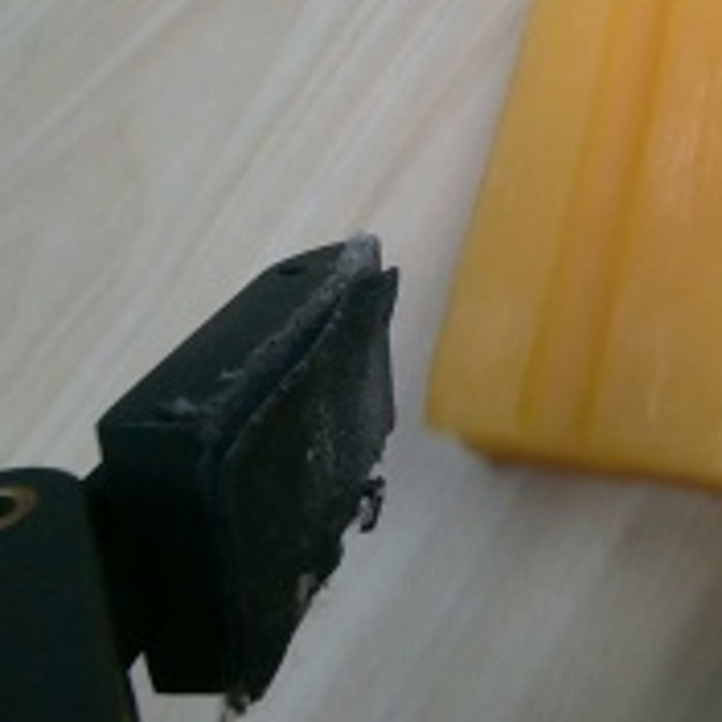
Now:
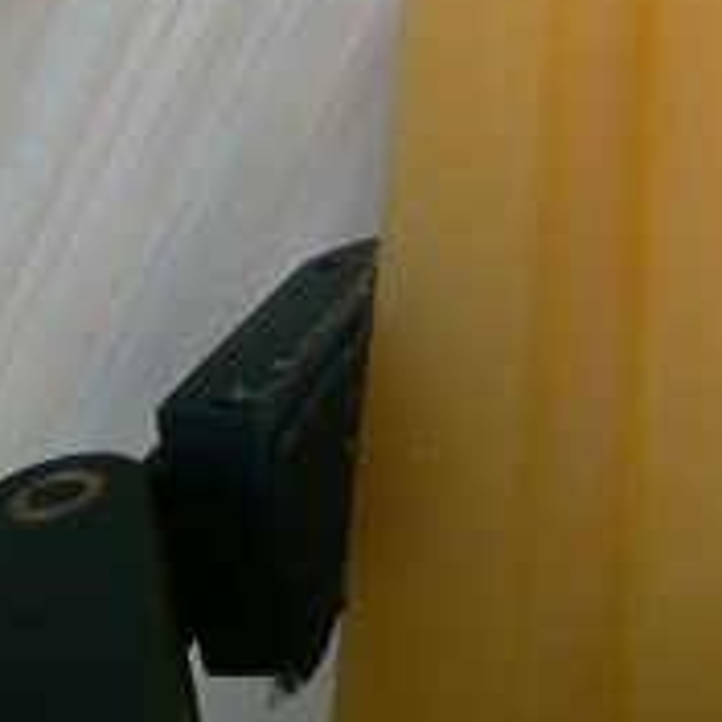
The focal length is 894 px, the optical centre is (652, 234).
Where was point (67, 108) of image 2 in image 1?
[315, 44]
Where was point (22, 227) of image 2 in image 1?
[277, 108]
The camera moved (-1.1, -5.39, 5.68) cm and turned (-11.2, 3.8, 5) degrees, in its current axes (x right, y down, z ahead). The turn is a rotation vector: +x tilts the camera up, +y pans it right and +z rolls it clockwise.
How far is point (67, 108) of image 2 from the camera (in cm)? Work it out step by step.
In image 1: (315, 44)
Lens distortion: small
Corrected for the turn = (315, 44) rotated by (11.2, -3.8, -5) degrees = (197, -121)
Shift in y = -121 − 108 = -229 px
Pixels from centre = -121 − 234 = -355 px
Depth = (focal length × move down − pixels from centre × move ahead) ÷ shift = (894 × (-5.39) − (-355) × 5.68) ÷ (-229) = (-4818.66 − (-2016.4)) ÷ (-229) = -2802.26 ÷ (-229) = 12.2 cm
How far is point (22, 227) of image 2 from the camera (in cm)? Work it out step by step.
In image 1: (277, 108)
Lens distortion: too large to triangulate
Estimated depth ≈ 11.8 cm
